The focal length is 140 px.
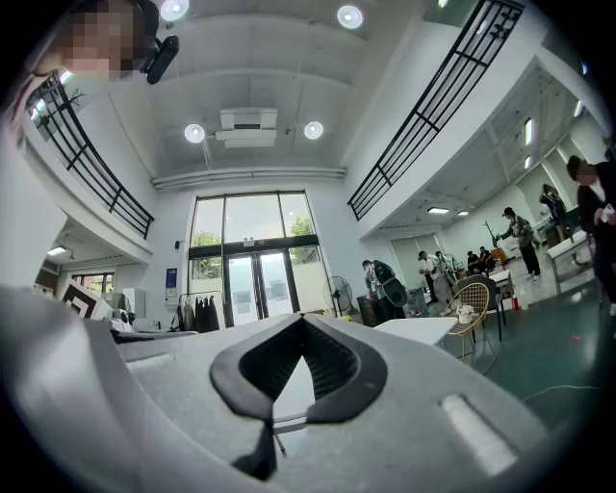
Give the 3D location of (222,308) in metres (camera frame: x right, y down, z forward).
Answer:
(-1.839, 1.429, 2.853)

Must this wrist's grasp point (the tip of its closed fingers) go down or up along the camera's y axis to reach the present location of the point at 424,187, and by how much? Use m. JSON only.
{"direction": "up", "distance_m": 1.087}

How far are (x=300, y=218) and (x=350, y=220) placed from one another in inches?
60.02

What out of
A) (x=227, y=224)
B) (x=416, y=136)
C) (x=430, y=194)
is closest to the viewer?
(x=416, y=136)

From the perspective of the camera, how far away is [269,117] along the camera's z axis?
2.946 metres

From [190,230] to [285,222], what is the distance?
2686 millimetres

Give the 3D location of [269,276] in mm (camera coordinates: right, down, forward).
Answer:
(-892, 793, 3486)

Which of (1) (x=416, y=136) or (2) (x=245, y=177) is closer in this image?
(1) (x=416, y=136)

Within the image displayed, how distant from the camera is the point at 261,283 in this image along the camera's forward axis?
3378 mm

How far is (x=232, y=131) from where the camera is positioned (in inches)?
114.90

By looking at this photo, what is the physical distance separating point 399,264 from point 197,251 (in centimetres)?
594.1

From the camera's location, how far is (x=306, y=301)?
340.5 centimetres

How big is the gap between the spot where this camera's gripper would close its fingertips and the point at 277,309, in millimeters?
3496

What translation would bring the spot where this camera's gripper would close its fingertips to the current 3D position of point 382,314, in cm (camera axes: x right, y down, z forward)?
(156.7, 135.5, 247.1)

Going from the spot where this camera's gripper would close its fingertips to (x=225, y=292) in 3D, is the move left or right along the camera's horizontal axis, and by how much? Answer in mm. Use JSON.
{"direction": "left", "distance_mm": 1868}

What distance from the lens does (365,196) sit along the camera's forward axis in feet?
12.473

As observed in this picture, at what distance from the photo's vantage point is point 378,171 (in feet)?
10.267

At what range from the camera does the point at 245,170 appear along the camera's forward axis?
373.8 centimetres

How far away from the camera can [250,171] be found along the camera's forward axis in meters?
3.851

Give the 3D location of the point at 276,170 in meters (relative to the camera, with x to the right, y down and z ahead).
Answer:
(-0.853, -2.209, 4.053)

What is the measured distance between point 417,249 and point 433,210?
2.228m

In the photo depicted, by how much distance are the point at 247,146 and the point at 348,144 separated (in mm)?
2916

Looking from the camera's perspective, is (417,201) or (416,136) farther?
(417,201)

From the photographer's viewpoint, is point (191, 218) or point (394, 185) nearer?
point (394, 185)

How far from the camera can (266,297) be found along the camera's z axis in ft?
10.766

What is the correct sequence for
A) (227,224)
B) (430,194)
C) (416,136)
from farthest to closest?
(227,224) > (430,194) > (416,136)

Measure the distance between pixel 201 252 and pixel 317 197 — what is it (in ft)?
12.010
